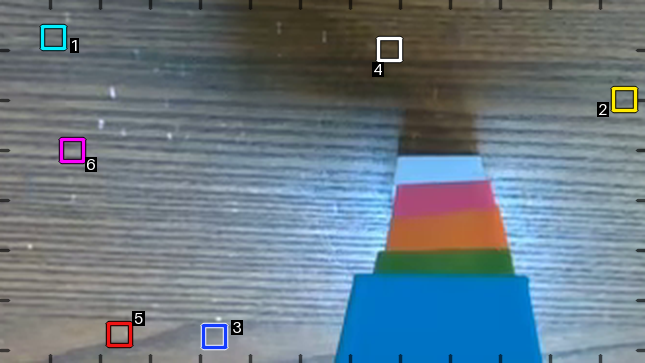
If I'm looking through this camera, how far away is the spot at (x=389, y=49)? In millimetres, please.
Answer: 187
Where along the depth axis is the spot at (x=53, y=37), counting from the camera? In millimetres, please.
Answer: 201
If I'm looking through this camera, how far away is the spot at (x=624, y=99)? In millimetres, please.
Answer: 180
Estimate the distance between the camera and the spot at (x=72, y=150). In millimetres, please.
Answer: 212
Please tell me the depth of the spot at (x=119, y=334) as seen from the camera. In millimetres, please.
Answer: 232
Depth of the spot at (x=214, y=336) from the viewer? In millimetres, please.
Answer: 227
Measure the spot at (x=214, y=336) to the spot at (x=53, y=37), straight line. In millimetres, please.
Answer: 106
